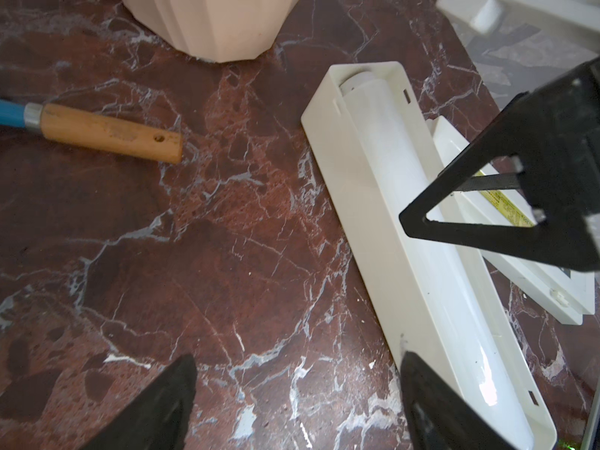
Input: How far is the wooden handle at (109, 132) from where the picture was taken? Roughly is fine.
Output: 17 centimetres.
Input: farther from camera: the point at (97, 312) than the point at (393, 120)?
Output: No.
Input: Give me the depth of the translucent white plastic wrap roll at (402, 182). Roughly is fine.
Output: 22 centimetres.
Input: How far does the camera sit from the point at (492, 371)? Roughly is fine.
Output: 21 centimetres.
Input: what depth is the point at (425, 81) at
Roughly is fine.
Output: 37 centimetres.
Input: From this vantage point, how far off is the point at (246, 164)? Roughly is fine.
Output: 23 centimetres.
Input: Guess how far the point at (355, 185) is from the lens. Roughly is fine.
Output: 22 centimetres.
